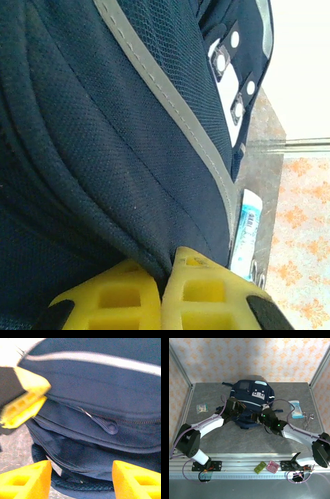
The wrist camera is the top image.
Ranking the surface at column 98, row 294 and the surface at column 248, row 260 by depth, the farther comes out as the surface at column 248, row 260.
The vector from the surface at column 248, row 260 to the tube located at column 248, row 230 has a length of 0.061m.
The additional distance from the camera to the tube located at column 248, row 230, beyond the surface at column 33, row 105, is 0.435m.
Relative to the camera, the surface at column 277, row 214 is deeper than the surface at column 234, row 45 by 0.476m.
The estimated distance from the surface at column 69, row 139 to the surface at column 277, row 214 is 0.759m.
